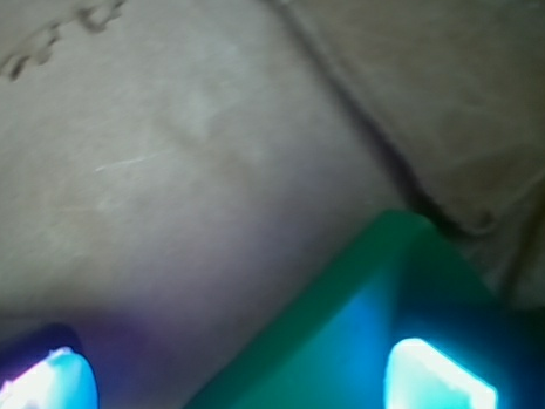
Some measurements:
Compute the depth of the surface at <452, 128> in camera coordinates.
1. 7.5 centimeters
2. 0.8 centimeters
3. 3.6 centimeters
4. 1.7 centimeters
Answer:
1
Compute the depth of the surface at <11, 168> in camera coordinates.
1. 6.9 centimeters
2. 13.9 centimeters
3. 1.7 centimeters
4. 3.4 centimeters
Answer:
1
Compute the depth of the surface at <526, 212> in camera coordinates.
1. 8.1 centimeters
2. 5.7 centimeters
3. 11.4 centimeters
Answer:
1
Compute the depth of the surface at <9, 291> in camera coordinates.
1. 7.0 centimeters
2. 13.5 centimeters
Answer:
1
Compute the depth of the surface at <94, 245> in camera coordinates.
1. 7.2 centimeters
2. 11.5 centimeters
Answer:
1
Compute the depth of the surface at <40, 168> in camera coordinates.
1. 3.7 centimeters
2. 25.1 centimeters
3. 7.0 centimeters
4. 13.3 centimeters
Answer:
3
